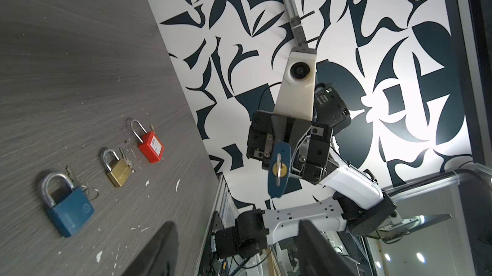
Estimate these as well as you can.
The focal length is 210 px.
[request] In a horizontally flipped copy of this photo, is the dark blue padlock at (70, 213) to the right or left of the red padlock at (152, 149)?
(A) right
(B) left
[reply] (A)
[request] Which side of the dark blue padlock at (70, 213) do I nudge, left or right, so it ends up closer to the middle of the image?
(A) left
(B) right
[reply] (A)
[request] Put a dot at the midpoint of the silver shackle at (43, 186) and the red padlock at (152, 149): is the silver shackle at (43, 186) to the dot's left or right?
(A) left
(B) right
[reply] (A)
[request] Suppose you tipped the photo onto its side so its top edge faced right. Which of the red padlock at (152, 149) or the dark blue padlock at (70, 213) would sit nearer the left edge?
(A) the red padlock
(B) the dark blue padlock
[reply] (B)
